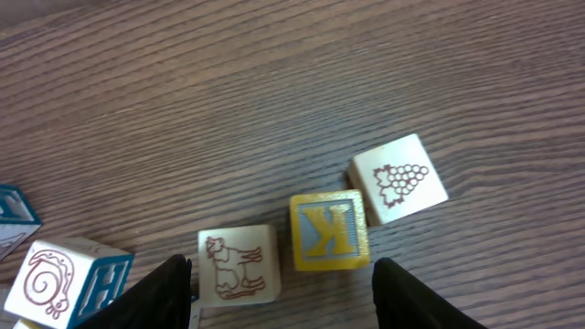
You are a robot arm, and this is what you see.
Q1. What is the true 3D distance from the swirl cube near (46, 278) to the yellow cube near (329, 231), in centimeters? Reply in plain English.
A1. Measured in 3D, the distance from the swirl cube near (46, 278) to the yellow cube near (329, 231) is 12.1 cm.

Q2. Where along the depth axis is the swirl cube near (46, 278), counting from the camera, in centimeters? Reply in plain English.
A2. The distance from the camera to the swirl cube near (46, 278) is 12.4 cm.

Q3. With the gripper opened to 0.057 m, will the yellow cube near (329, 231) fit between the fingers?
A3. yes

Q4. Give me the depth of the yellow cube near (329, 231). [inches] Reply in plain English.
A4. In camera coordinates, the yellow cube near (329, 231) has a depth of 4.7 in.

